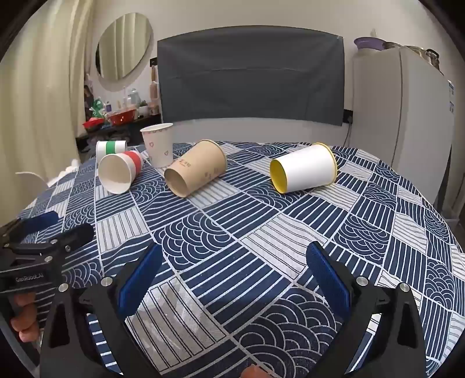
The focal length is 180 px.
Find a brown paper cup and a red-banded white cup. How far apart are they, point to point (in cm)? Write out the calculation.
Brown paper cup: pixel (204, 162), depth ≈ 25.7 cm
Red-banded white cup: pixel (118, 169), depth ≈ 27.5 cm
Offset in the image plane ≈ 16.4 cm
Depth offset = 27.5 − 25.7 = 1.8 cm
Total distance = √(offset in the image plane² + depth offset²) = √(16.4² + 1.8²) = 16.5 cm
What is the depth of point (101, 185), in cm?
31.3
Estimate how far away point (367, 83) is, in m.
0.610
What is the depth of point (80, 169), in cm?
42.2
